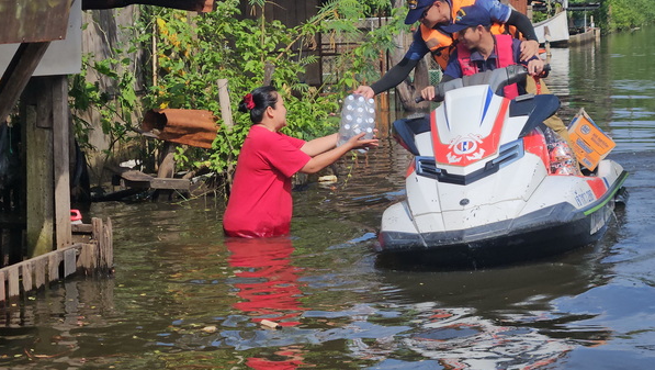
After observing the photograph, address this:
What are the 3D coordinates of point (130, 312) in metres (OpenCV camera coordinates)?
(-1.26, 0.81, 7.34)

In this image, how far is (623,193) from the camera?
10.6 m

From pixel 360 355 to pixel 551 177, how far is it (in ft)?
8.76

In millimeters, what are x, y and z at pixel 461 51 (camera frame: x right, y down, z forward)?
(1081, -1081, 9237)

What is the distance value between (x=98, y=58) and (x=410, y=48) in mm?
4844

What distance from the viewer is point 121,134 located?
1242 cm

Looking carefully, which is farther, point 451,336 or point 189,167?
point 189,167

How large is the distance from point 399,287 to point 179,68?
5.46 metres

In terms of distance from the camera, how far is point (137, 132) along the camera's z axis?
41.7 feet

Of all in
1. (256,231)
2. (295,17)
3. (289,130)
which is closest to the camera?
(256,231)

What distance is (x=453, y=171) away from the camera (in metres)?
7.99

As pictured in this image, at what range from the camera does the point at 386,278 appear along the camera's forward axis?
8.07 meters

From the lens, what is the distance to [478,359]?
5.96 meters

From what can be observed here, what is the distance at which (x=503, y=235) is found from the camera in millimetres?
7609

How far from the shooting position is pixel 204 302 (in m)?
7.57

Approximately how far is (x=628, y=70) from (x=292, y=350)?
27598mm

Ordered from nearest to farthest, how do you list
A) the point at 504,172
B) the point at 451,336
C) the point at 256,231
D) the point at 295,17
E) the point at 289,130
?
the point at 451,336
the point at 504,172
the point at 256,231
the point at 289,130
the point at 295,17

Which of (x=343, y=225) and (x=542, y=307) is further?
(x=343, y=225)

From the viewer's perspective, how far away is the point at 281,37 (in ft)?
41.3

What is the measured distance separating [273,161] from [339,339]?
2.78 m

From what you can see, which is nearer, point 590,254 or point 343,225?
point 590,254

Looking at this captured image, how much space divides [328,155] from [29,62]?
115 inches

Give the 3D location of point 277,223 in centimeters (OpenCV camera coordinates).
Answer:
(-42, 32, 952)
